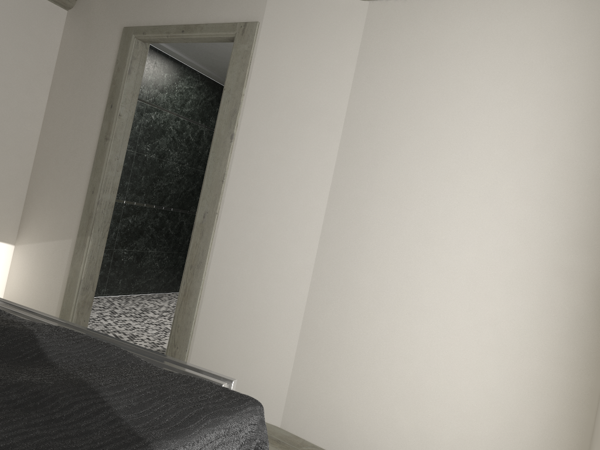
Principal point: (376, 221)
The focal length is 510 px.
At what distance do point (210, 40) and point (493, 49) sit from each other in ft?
6.99

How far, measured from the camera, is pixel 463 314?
2653mm

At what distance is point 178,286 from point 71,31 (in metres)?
3.32

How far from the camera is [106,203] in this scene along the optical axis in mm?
4111

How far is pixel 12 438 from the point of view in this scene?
0.91 m

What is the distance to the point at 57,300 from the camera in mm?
4174

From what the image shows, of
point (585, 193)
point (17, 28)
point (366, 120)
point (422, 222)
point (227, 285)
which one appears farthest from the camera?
point (17, 28)

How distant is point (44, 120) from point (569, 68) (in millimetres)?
4454

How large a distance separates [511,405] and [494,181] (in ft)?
3.66

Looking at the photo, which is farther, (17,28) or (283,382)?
(17,28)

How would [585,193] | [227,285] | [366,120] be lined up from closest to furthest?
1. [585,193]
2. [366,120]
3. [227,285]

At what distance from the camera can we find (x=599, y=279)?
2.36 metres

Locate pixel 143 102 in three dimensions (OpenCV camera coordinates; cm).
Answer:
(-256, -131, 563)

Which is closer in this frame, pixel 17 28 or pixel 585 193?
pixel 585 193

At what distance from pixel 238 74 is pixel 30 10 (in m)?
2.33

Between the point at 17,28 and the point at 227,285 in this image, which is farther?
the point at 17,28

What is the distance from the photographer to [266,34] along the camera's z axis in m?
3.42

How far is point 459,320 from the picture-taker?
266 centimetres

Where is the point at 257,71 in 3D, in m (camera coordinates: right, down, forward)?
(-0.79, -1.00, 3.41)

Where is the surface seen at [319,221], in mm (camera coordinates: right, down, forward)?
(-357, 0, 3164)

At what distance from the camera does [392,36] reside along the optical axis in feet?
10.1

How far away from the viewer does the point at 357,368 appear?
9.56ft

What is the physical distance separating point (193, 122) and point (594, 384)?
18.4 feet
